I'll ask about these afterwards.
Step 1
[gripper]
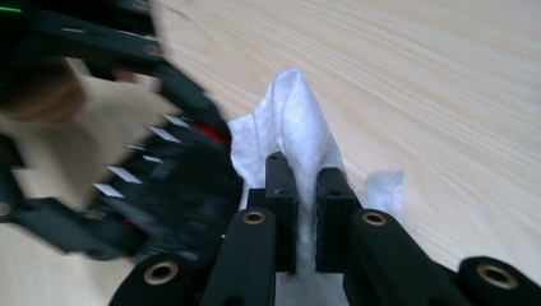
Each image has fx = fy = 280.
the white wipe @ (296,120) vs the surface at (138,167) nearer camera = the white wipe @ (296,120)
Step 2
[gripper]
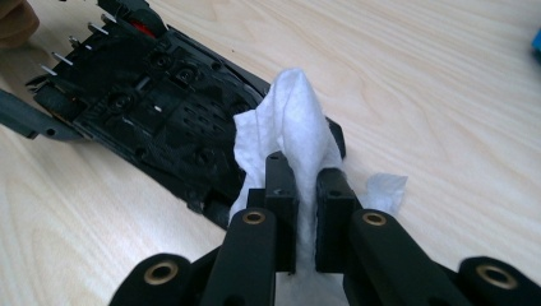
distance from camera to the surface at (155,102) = 12 cm
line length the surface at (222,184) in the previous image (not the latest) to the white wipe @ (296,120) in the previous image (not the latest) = 4 cm
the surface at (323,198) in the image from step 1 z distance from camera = 7 cm
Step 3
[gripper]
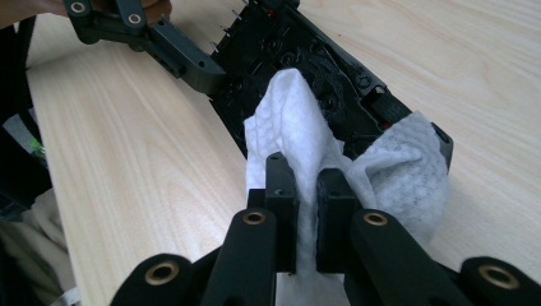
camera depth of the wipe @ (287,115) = 9 cm
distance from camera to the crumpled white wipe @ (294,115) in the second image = 8 cm
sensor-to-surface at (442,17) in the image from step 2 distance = 19 cm
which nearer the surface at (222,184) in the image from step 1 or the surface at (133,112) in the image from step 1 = the surface at (222,184) in the image from step 1
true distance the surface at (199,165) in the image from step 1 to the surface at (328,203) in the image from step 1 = 6 cm
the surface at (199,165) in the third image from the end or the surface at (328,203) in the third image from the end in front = the surface at (328,203) in the third image from the end
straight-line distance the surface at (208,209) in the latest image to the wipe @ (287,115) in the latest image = 9 cm
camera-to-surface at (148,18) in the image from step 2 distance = 14 cm
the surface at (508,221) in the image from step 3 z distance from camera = 11 cm
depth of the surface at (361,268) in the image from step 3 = 6 cm
